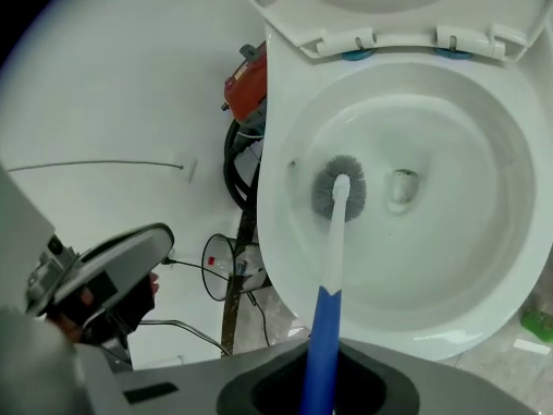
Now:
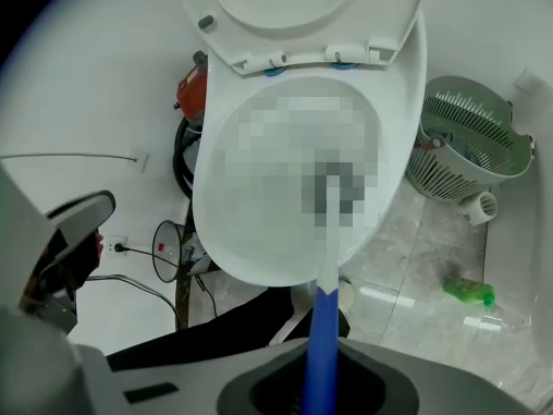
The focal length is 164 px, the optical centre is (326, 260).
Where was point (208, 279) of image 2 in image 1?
[260, 295]
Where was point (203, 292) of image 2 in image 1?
[253, 306]
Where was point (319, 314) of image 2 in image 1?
on the gripper
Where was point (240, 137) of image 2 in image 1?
[313, 140]
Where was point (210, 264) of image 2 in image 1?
[265, 280]
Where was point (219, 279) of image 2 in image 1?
[271, 295]
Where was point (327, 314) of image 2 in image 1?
on the gripper
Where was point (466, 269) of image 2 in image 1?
[544, 301]
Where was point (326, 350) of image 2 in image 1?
on the gripper
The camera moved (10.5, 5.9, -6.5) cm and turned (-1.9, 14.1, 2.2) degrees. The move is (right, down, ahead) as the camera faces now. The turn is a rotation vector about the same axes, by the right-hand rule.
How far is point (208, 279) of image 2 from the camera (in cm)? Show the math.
Same point in image 1: (260, 295)
Lens distortion: too large to triangulate
Depth ≈ 75.2 cm
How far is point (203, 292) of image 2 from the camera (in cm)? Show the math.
Same point in image 1: (253, 306)
Lens distortion: too large to triangulate
Depth ≈ 76.6 cm
